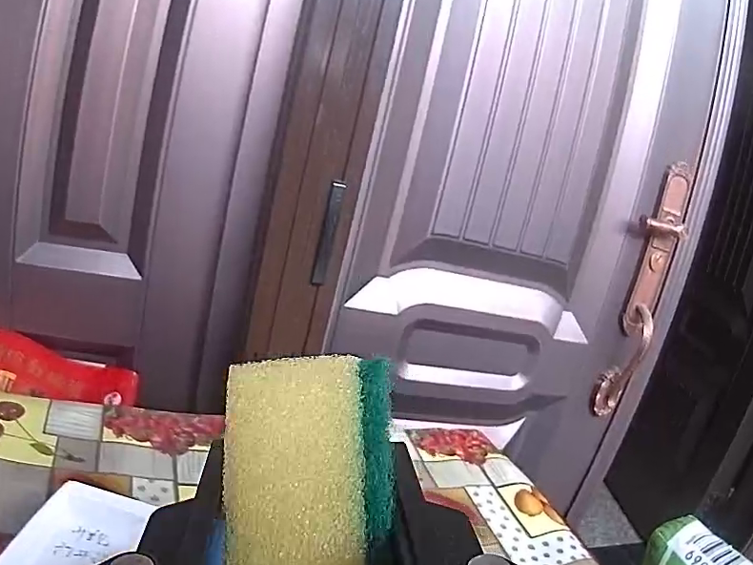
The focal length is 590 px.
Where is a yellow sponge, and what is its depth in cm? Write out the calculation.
Location: (294, 469)
Edge pixels: (226, 522), (365, 522)
Apparent size = 365 − 226 = 139 px
Physical size ≈ 2.2 cm
Distance = focal length × physical size ÷ apparent size = 590 × 2.2 ÷ 139 = 9.3 cm
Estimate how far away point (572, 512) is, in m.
1.27
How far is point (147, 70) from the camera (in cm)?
79.0
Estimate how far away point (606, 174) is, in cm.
96.6
